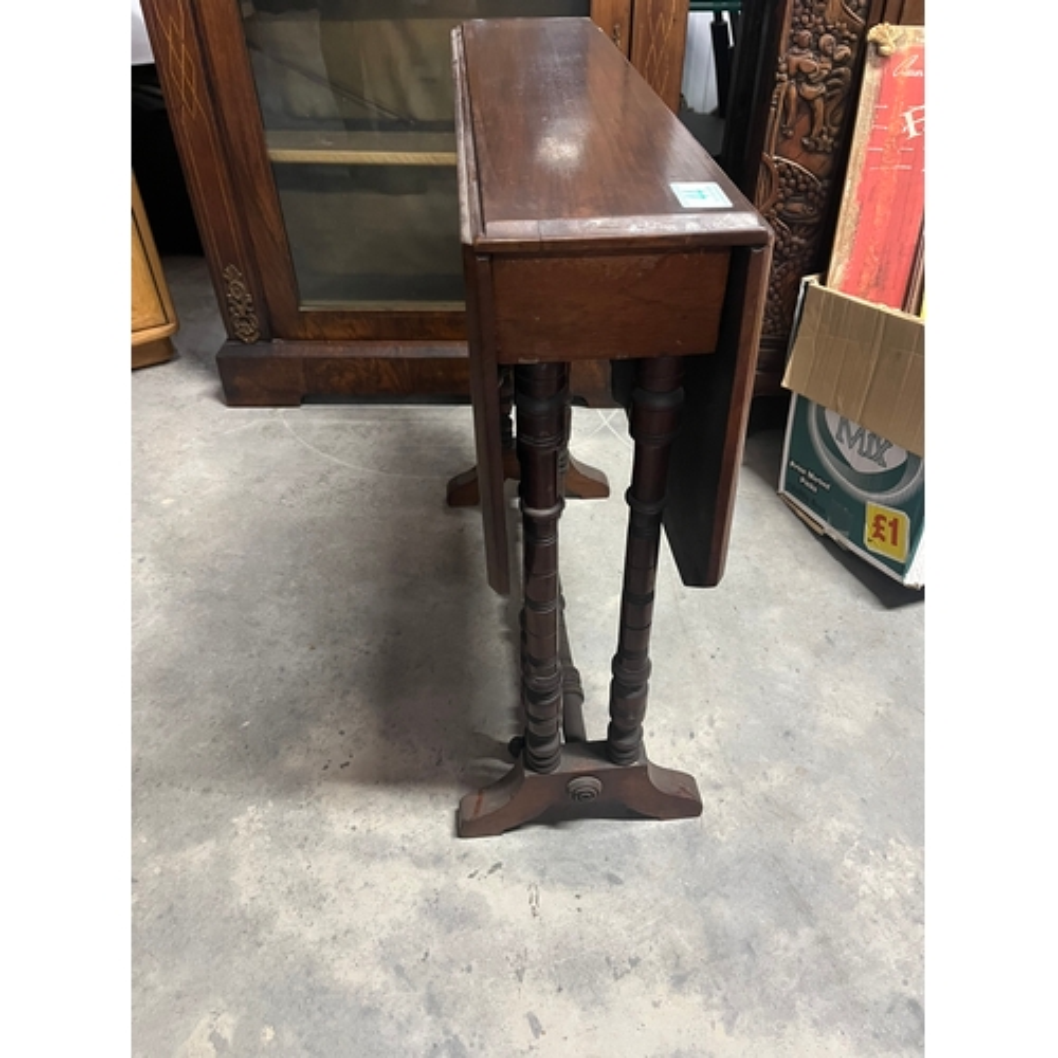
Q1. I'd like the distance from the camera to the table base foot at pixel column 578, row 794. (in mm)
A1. about 1159 mm

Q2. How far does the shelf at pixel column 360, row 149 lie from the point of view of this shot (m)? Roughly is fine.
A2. about 1.71 m

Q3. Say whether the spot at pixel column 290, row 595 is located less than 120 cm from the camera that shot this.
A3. no

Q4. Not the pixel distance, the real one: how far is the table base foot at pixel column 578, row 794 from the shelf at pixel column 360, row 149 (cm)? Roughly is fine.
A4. about 108 cm

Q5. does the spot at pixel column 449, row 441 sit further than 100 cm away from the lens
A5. yes

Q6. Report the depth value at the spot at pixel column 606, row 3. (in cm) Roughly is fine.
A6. about 153 cm

